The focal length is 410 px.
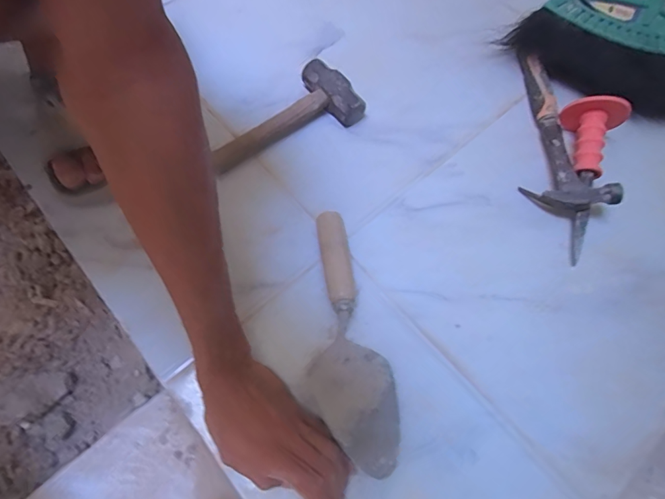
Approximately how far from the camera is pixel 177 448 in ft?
1.41

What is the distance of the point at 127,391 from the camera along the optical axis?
0.47 metres

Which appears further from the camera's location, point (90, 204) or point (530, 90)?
point (530, 90)

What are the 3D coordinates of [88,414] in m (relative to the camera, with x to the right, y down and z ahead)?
(-0.284, 0.192, 0.474)

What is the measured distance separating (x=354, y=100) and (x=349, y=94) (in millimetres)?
14

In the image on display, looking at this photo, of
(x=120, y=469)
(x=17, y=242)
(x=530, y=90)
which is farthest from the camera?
(x=530, y=90)

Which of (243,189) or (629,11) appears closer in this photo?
(243,189)

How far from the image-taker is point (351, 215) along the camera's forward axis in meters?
0.53

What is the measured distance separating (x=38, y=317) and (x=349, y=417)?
40.9 centimetres

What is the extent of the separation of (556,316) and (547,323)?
1.5 centimetres

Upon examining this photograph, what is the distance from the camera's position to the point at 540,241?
0.52 m

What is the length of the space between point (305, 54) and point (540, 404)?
57.3 centimetres

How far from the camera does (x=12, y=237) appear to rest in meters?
0.55

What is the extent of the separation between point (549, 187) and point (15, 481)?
0.71 m

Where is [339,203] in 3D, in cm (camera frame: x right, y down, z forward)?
(0.9, -6.0, 53.5)

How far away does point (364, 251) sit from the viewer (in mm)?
507

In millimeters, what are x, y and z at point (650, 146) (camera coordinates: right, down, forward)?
(442, -144, 585)

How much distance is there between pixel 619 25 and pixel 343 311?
1.938 ft

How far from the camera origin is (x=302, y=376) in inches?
16.68

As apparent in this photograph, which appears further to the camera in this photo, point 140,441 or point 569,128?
point 569,128

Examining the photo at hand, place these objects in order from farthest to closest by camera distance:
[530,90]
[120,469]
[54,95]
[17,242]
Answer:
[530,90], [17,242], [54,95], [120,469]

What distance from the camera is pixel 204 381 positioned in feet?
1.27

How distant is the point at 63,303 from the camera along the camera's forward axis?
0.52m
